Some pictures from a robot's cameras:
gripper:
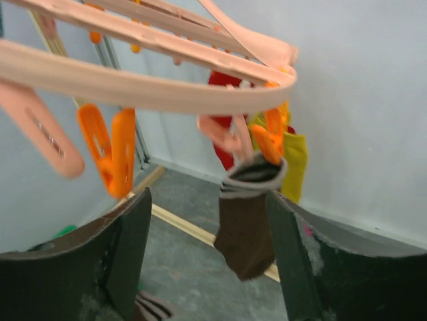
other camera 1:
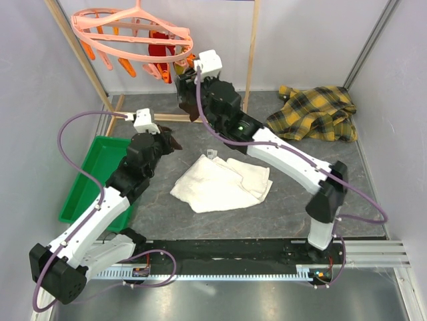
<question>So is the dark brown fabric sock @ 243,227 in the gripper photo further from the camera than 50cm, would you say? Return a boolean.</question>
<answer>false</answer>
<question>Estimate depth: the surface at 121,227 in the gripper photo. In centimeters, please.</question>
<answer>Looks like 9.7cm.</answer>
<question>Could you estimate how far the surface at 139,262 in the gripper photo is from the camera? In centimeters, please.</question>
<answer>11.9cm.</answer>
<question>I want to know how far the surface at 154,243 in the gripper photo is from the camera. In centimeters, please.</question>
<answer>Somewhere near 60.6cm.</answer>
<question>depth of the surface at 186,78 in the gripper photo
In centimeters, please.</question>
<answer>Depth: 59.4cm.</answer>
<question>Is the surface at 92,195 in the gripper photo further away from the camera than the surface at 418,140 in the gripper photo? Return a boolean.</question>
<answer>true</answer>
